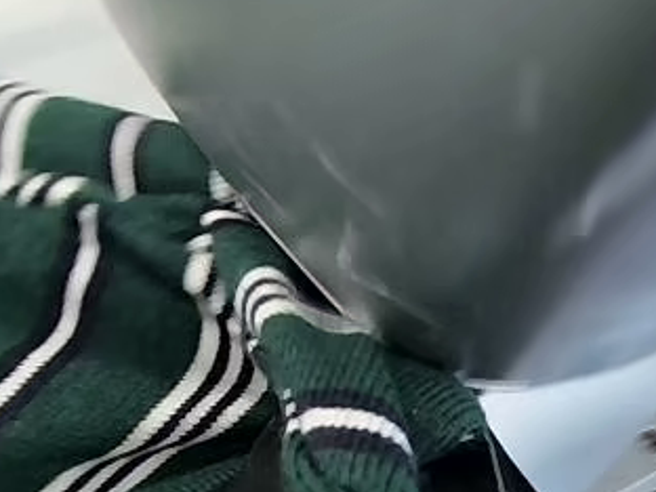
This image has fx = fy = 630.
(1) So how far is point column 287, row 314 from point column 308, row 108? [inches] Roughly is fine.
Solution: That's roughly 1 inch.
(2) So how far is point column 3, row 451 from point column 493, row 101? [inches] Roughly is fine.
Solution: That's roughly 3 inches.
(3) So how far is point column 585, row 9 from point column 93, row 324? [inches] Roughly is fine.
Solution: That's roughly 3 inches.
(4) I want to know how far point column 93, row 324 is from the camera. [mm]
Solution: Maybe 94 millimeters.
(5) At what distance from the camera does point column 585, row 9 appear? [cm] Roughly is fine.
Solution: About 6 centimeters from the camera.
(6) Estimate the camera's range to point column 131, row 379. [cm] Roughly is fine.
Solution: About 9 centimeters from the camera.
